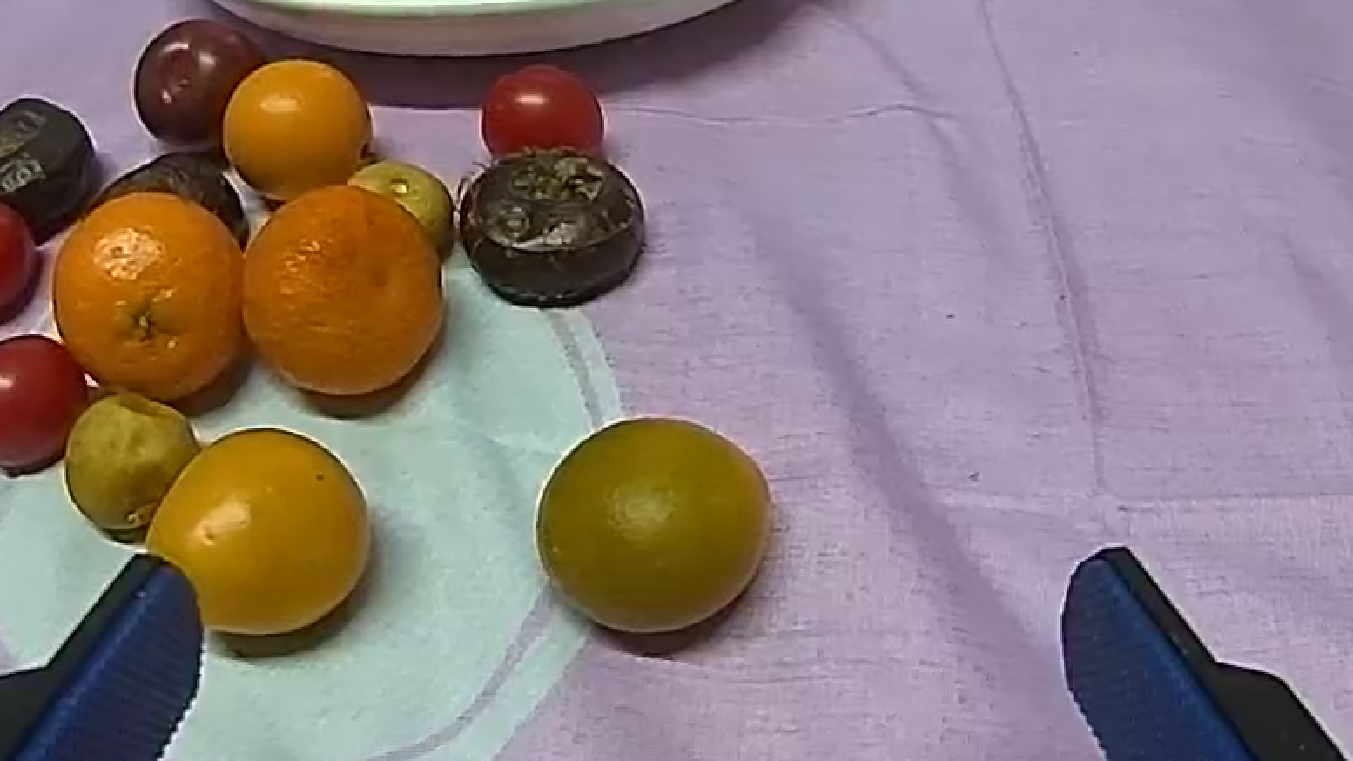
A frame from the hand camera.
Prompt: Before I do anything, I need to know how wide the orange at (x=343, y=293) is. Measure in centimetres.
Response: I'd put it at 4.2 centimeters.

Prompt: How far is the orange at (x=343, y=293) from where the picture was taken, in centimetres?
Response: The camera is 21.2 centimeters from the orange at (x=343, y=293).

